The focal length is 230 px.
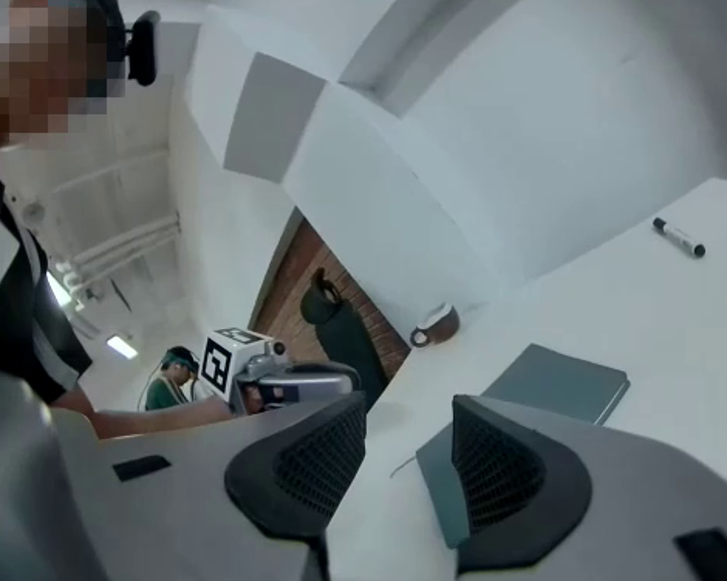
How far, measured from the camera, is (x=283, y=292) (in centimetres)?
158.9

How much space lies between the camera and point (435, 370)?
46.0cm

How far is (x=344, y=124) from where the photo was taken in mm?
537

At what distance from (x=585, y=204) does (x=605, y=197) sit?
0.058 m

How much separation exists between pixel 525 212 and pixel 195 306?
4.211 m

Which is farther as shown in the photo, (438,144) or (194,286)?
(194,286)

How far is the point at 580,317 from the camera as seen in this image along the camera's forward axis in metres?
0.243

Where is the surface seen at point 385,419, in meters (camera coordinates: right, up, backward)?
(0.038, -0.259, -0.437)

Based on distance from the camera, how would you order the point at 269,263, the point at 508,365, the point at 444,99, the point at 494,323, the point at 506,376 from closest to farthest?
the point at 506,376, the point at 508,365, the point at 494,323, the point at 444,99, the point at 269,263

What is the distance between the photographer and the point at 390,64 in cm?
51.4

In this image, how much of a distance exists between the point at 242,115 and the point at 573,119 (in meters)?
0.874

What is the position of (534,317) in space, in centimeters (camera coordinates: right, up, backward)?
(29.1, -5.0, -33.6)

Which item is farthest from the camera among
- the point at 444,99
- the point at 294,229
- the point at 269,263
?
the point at 269,263

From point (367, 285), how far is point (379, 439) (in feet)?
1.590

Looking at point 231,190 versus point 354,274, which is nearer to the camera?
point 354,274

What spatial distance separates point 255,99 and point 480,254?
0.723 m

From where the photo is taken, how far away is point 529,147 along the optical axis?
17.00 inches

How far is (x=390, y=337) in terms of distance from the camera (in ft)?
3.732

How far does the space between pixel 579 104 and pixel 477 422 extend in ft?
2.300

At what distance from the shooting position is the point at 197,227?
179.2 centimetres

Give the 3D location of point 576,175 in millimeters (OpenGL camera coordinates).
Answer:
(512, 287, -391)

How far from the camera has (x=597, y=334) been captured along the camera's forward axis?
0.198 meters
